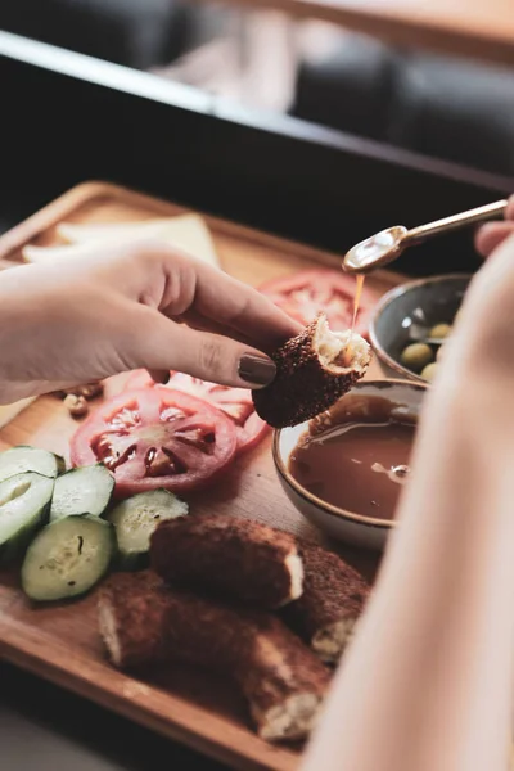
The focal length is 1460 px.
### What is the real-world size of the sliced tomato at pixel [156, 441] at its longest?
Around 7.7 cm long.

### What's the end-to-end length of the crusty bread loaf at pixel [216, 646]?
Around 9.6 cm long.

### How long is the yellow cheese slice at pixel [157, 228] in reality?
close to 10.6 cm

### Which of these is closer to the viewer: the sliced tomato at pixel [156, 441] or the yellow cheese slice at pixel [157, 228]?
The closer one is the sliced tomato.

